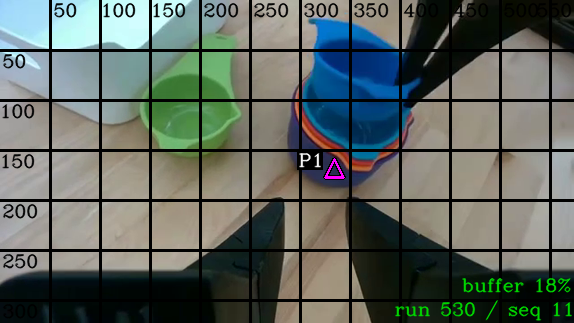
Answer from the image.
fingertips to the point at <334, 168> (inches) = 3.4
